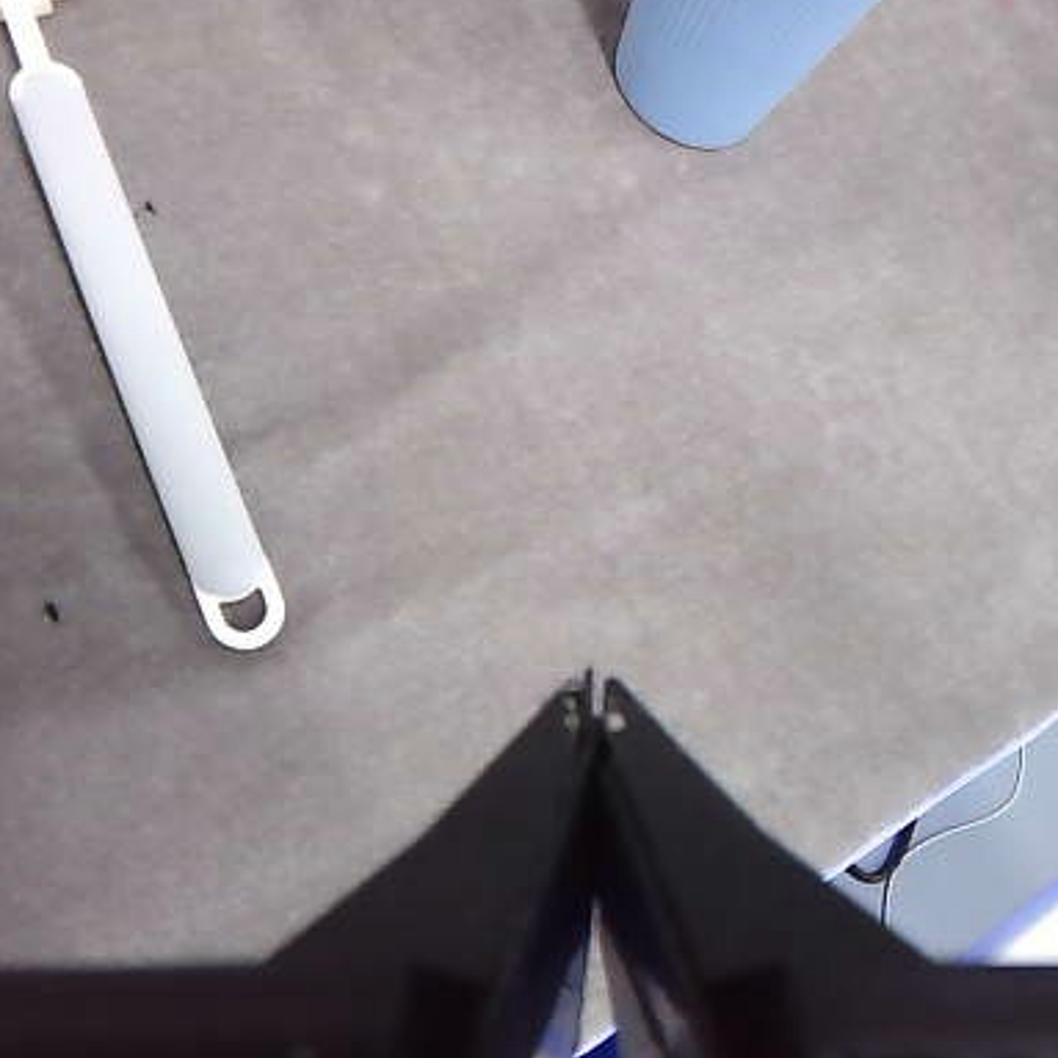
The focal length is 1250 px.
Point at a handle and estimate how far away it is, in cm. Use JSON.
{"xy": [109, 258], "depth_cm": 32.2}
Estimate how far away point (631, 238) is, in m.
0.415
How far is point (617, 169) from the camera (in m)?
0.426
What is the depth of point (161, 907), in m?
0.285
